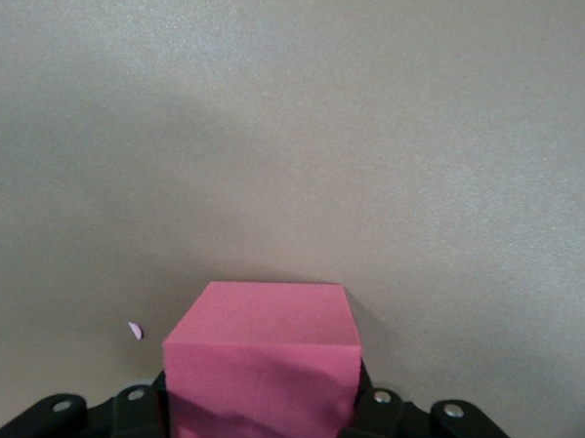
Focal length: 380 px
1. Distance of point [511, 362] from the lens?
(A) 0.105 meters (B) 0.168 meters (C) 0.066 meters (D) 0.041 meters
B
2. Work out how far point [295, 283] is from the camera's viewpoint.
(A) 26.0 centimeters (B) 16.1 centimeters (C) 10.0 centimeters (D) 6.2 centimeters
B
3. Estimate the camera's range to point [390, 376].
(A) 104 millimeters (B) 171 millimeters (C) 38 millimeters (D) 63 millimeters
B
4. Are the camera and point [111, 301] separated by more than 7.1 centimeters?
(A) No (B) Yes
B
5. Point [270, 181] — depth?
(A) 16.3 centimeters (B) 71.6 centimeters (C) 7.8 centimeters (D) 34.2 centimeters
A
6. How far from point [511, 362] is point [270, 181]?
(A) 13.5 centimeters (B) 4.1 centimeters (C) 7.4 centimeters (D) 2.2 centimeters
A
